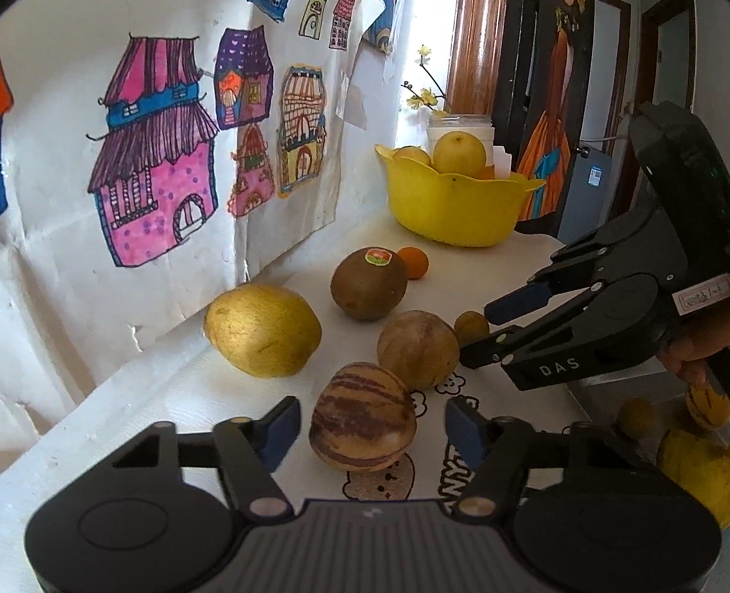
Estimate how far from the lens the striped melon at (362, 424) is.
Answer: 13.2 centimeters
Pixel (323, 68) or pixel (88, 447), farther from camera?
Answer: Pixel (323, 68)
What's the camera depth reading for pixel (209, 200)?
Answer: 18.1 centimeters
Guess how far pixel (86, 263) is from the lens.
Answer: 11.7 centimeters
